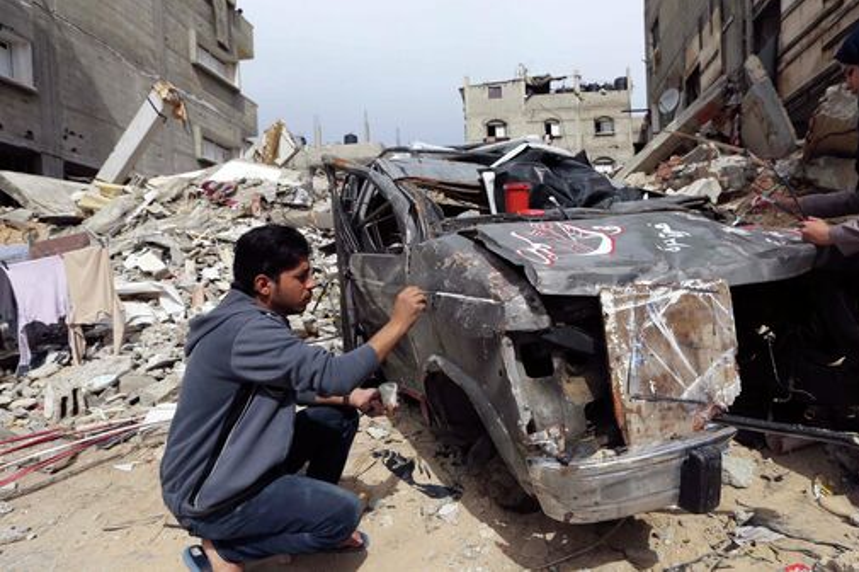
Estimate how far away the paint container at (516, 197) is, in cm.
360.4
